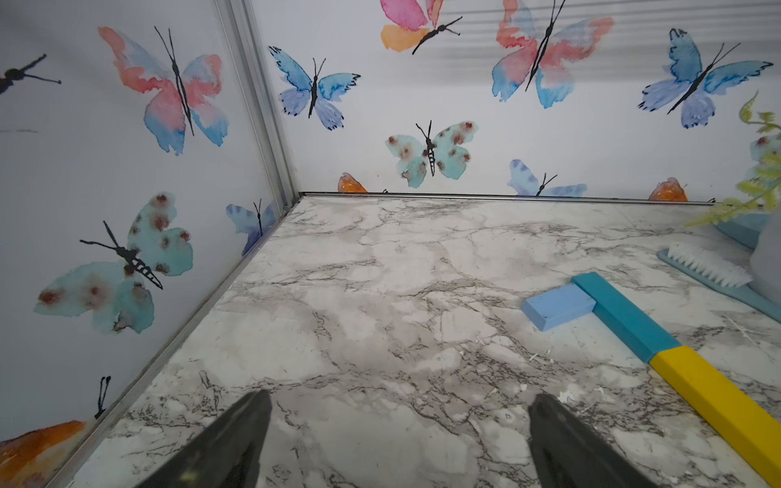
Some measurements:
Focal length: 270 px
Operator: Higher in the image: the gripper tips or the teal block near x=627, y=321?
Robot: The teal block near x=627, y=321.
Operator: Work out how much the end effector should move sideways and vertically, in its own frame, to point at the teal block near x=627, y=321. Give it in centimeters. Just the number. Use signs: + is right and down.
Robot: 21.0, 7.7
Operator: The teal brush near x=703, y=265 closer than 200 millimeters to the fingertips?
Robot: No.
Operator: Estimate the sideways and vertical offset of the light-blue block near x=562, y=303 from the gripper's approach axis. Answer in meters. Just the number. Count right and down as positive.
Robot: 0.162, 0.075
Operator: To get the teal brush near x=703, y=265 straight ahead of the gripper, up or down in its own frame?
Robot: down
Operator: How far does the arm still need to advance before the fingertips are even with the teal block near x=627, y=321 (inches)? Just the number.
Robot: 5.1
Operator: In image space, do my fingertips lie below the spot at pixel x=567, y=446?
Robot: No.
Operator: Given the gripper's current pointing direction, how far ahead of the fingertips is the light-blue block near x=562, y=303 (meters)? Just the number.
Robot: 0.150
